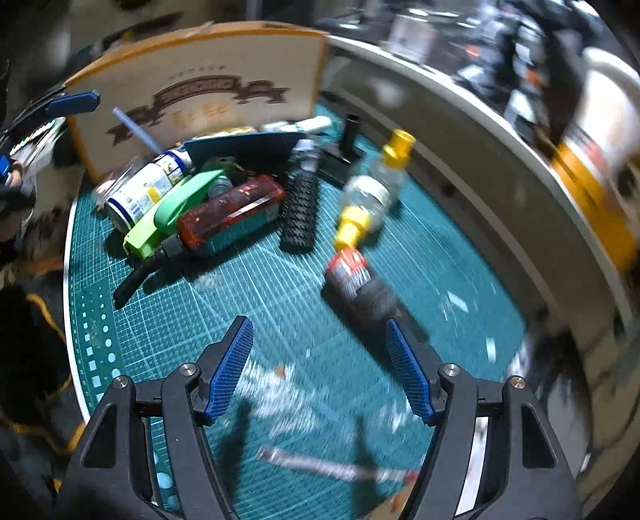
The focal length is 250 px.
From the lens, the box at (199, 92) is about 23 cm away.
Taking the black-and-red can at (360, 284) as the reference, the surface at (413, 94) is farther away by 14 cm.
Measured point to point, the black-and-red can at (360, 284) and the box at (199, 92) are 28 cm apart.
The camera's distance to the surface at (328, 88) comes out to 43 cm.
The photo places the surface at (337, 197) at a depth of 27 cm.
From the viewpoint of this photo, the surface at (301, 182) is 26 cm away.
